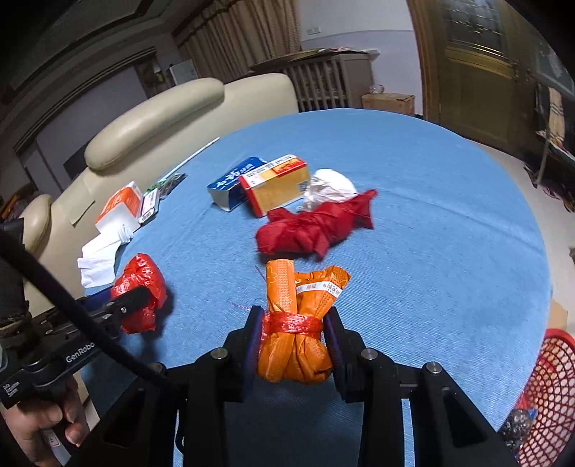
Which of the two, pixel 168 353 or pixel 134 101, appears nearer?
pixel 168 353

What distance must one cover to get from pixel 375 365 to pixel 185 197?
0.441 m

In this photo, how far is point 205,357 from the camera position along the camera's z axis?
70 millimetres

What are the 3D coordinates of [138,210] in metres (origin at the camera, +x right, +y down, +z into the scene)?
(-0.329, -0.092, 0.388)

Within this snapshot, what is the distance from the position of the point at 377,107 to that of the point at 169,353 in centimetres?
230.1

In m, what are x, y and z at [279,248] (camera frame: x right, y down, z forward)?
(-0.011, -0.004, 0.203)

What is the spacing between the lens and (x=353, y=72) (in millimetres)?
1465

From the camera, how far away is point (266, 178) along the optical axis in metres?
0.252

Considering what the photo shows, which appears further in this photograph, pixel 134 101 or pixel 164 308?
pixel 134 101

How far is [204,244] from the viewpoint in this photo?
27.6 centimetres

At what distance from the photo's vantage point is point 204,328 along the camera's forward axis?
0.625 feet

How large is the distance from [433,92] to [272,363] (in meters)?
2.631

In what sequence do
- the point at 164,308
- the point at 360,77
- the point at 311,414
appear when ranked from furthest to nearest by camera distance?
the point at 360,77 > the point at 164,308 > the point at 311,414

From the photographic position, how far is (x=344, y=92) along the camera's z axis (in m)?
1.585

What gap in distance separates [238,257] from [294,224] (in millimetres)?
79

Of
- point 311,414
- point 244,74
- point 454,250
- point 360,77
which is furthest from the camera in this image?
point 244,74

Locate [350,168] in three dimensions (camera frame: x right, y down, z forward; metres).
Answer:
(0.091, -0.129, 0.312)

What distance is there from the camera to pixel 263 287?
0.678 feet

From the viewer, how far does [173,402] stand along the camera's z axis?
0.054m

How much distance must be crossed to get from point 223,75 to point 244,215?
403.0cm

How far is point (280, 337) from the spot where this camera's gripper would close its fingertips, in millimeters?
31

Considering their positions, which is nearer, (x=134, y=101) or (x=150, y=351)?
(x=150, y=351)

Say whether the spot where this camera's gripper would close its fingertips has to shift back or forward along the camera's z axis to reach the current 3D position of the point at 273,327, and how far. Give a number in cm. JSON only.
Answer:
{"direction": "back", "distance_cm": 2.5}

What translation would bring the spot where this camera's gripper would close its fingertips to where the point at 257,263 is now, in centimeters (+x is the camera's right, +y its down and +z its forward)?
(-3.5, -2.5, 9.9)

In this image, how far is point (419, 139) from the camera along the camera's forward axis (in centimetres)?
34.6

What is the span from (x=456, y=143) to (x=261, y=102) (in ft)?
2.370

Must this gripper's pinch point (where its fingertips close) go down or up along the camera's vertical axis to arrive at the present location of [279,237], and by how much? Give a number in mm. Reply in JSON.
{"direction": "up", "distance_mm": 50}
